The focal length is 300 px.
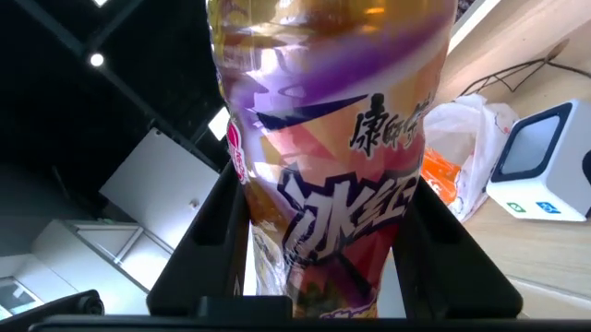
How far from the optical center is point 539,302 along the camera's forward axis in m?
0.301

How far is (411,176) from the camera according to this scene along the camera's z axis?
0.082m

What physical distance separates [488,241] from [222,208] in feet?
1.463

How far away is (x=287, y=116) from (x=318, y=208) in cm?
2.6

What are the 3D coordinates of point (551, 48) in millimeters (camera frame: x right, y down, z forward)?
(524, -244, 606)

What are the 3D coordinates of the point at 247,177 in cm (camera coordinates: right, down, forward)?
(-1.2, 0.3, 8.5)

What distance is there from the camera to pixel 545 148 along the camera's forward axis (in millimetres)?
315

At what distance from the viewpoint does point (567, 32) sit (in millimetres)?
583

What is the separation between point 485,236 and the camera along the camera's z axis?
43.1cm

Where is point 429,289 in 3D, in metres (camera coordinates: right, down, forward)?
(0.034, 0.030, 0.075)

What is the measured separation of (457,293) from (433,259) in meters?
0.010

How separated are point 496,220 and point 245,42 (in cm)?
48.2

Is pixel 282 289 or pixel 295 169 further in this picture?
pixel 282 289

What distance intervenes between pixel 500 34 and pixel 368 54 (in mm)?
814

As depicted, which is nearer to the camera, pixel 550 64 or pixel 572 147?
pixel 572 147

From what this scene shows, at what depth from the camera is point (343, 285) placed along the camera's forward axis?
96 mm

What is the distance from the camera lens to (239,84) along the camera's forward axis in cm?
6.9

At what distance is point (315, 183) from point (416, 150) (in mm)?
28

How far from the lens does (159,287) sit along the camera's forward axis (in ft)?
0.230

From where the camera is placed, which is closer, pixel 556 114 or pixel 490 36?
pixel 556 114

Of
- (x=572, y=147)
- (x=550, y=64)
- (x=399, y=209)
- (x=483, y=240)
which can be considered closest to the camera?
(x=399, y=209)

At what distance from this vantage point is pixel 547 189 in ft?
0.964

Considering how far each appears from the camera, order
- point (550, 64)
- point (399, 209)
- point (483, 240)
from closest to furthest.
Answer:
point (399, 209)
point (483, 240)
point (550, 64)
